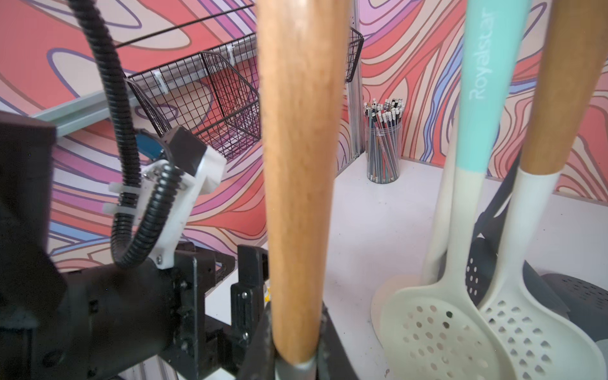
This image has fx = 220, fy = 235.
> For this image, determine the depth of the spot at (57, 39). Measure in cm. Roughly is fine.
25 centimetres, roughly.
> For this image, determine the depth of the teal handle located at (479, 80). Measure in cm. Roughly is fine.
10 centimetres, roughly.
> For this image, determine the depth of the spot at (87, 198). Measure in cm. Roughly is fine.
32 centimetres, roughly.
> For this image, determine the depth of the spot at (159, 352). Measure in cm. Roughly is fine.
13 centimetres, roughly.
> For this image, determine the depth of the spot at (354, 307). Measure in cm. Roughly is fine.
38 centimetres, roughly.
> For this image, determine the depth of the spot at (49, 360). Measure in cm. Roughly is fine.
9 centimetres, roughly.
